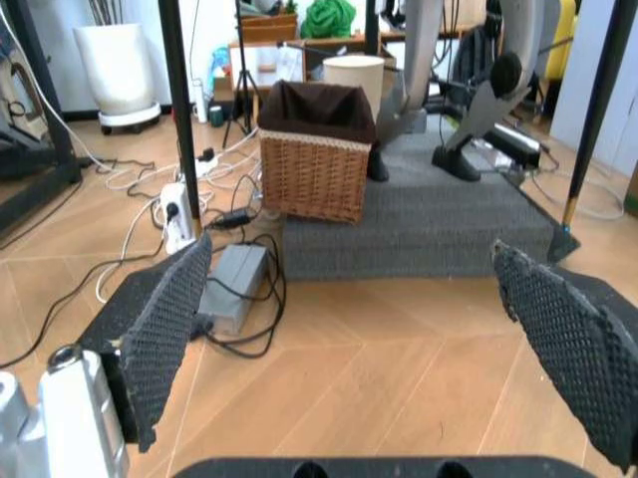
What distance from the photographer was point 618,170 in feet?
4.729

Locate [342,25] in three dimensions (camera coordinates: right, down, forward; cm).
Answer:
(16.0, -103.0, 207.6)

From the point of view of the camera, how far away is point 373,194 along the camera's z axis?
1078 millimetres

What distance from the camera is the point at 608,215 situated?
1162 mm

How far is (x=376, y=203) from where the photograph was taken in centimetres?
103.0

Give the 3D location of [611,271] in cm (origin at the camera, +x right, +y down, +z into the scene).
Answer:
(85.7, 7.5, 93.2)

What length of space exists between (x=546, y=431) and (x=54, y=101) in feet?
6.486

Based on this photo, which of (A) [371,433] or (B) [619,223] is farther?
(B) [619,223]

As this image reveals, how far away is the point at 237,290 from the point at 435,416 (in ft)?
1.723

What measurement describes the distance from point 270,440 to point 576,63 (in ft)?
6.489

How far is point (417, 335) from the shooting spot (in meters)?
0.789

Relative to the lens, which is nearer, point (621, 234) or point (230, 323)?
point (230, 323)

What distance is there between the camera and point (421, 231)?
0.904 m

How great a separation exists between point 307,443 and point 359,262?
426mm

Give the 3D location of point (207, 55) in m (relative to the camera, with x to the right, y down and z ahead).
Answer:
(-0.806, -1.006, 2.353)

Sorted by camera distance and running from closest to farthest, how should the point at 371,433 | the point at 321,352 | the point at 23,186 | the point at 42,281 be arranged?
the point at 371,433 → the point at 321,352 → the point at 42,281 → the point at 23,186

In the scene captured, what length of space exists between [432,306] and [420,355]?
0.147 meters

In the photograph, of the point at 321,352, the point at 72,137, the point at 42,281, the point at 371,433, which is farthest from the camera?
the point at 72,137

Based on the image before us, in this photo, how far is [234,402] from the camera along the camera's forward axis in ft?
2.225

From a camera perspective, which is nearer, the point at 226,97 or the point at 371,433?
the point at 371,433

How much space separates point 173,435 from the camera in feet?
2.065

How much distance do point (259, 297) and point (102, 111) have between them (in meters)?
1.862

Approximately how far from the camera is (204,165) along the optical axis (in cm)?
162.7
